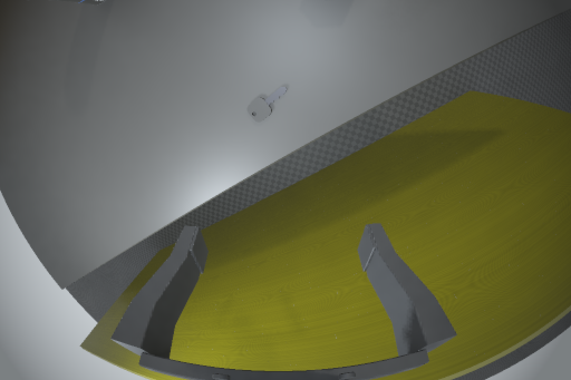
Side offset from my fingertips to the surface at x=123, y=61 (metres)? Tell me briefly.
For the surface at x=123, y=61: 0.183 m left.
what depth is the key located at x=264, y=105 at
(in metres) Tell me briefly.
Somewhere near 0.202 m.
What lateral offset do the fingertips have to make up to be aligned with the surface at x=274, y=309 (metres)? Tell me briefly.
Looks like 0.009 m left.
